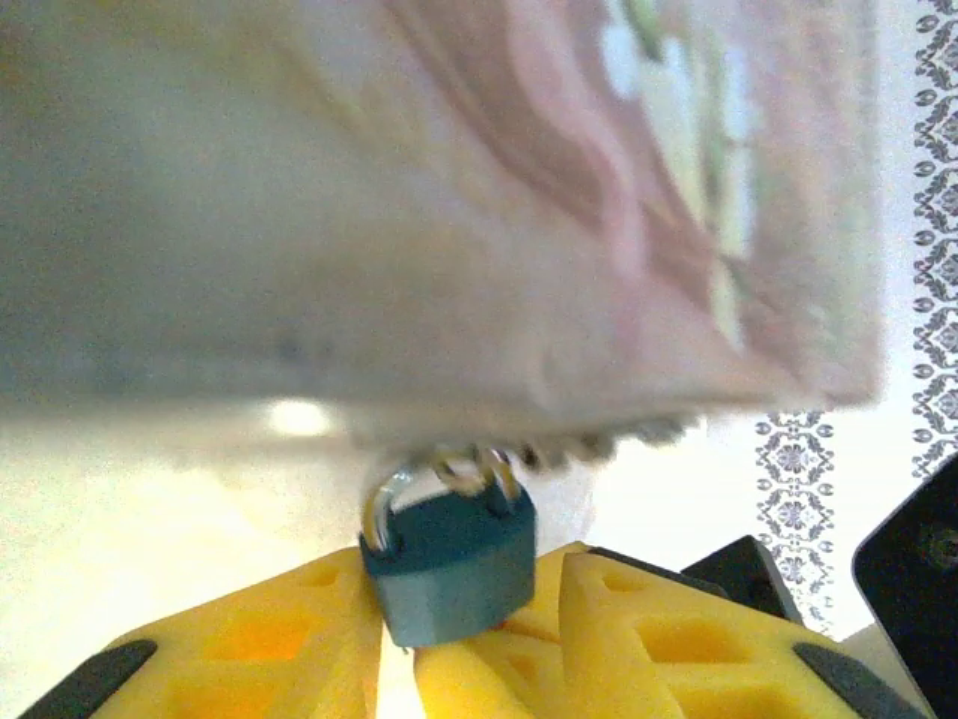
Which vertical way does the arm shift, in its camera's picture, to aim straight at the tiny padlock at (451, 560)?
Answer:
Up
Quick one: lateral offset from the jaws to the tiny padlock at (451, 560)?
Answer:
Left by 0.3cm
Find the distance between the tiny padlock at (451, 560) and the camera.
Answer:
Around 7.9cm
